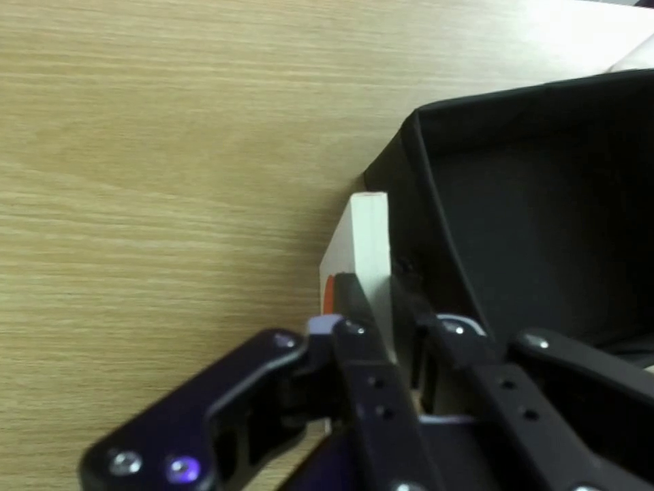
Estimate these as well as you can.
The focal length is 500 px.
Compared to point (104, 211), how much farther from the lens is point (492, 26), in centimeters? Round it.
11 centimetres
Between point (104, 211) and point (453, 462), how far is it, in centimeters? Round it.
22 centimetres
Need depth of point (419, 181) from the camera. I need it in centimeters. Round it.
23 centimetres
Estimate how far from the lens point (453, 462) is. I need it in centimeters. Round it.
9 centimetres
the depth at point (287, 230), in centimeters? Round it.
27 centimetres
